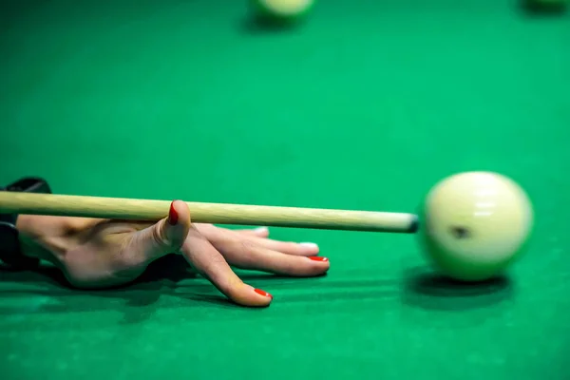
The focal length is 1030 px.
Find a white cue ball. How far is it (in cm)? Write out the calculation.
Pixel: (475, 225)
Opposite edges: (430, 260), (521, 188)
Apparent span = √((521 - 430)² + (260 - 188)²) = 116 px
Real span ≈ 6.8 cm
Distance from the camera = focal length × real span / apparent span = 1030 × 6.8 / 116 = 60.4 cm
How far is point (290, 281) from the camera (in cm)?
65.2
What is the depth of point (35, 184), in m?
0.681
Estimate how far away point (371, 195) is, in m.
0.755
